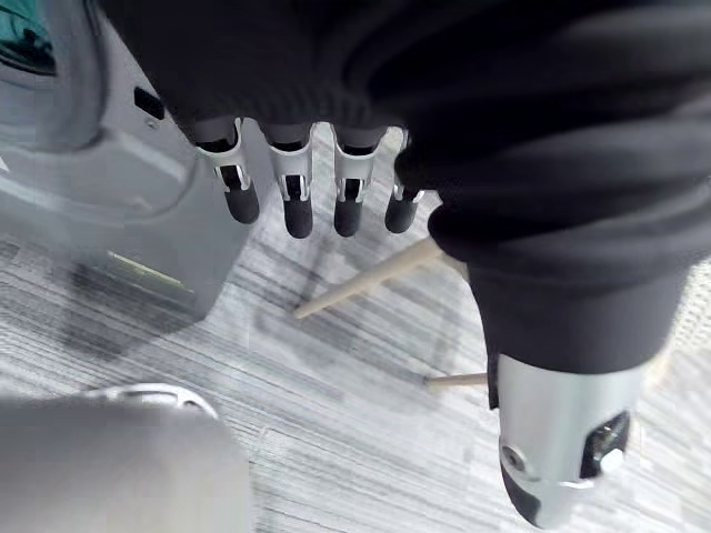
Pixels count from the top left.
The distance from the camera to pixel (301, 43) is 2.4 inches.
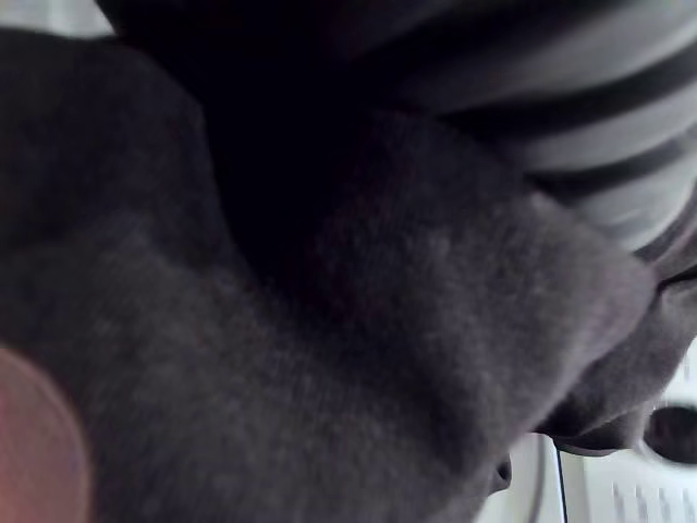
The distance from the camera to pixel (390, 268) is 2.5 inches.
